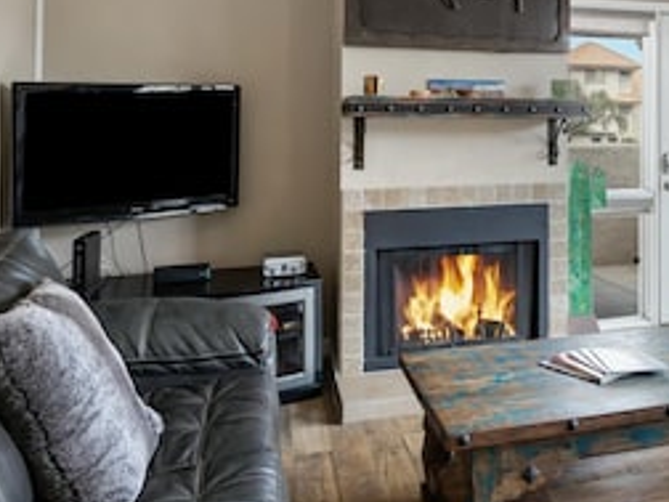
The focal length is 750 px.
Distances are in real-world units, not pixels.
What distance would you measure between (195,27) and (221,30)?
12 centimetres

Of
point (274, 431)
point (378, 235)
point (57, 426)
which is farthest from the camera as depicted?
point (378, 235)

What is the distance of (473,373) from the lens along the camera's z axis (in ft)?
7.74

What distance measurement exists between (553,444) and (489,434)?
203mm

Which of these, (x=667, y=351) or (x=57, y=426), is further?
(x=667, y=351)

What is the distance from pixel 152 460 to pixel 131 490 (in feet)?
0.92

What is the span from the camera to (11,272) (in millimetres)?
2299

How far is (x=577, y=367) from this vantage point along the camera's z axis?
226cm

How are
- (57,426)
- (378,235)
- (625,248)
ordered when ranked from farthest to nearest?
(625,248), (378,235), (57,426)

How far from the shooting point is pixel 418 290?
3.63m

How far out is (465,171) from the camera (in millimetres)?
3540

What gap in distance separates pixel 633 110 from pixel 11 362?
3.65m

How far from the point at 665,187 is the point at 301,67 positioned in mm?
2243

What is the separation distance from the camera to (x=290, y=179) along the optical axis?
407 centimetres

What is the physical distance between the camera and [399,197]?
3479 mm

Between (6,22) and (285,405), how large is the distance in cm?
199

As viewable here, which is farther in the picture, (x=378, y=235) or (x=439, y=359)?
(x=378, y=235)

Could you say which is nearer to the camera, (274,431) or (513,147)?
(274,431)

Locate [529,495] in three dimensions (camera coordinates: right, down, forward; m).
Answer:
(0.60, 0.73, 2.34)

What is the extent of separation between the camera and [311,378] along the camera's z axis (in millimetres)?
3713

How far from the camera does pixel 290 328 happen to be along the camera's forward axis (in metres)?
3.66

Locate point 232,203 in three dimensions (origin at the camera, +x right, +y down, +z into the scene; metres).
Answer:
(-0.45, -0.25, 3.87)

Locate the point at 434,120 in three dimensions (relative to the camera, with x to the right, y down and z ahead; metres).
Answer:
(0.46, -0.60, 3.48)
